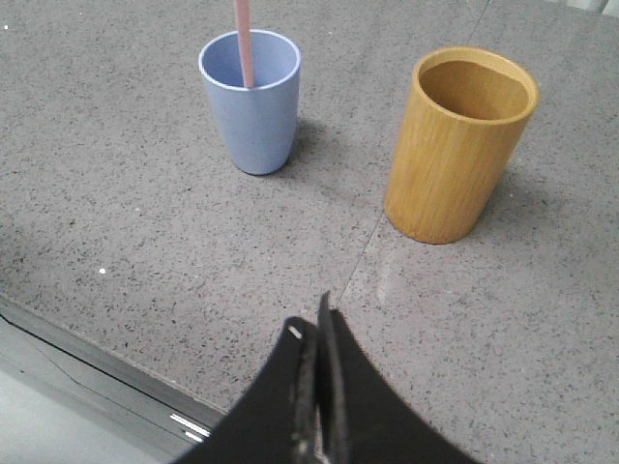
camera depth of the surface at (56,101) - 0.499 metres.
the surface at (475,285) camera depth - 0.371 metres.
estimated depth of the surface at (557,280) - 0.375 metres.
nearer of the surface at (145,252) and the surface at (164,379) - The surface at (164,379).
